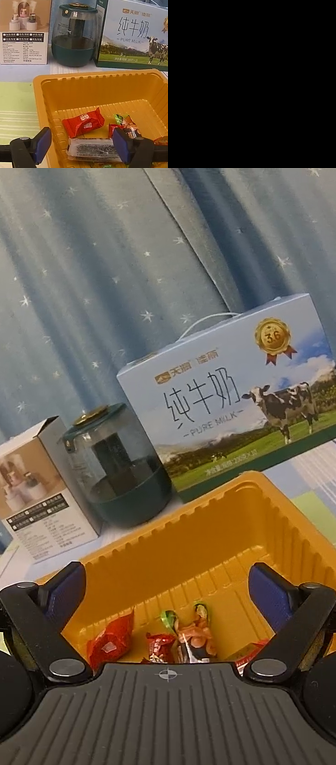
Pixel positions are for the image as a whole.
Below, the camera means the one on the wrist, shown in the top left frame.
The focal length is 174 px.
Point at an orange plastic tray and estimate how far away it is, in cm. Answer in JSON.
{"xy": [134, 85], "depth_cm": 35.2}
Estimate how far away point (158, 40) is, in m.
0.470
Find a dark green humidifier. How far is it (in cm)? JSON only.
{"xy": [74, 34], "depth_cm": 42.8}
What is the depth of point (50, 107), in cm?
30.8
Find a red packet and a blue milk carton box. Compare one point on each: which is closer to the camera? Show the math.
Red packet: pixel (83, 123), depth ≈ 27.2 cm
Blue milk carton box: pixel (141, 34), depth ≈ 45.4 cm
Depths: 27.2 < 45.4
Closer: red packet
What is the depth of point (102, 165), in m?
0.229
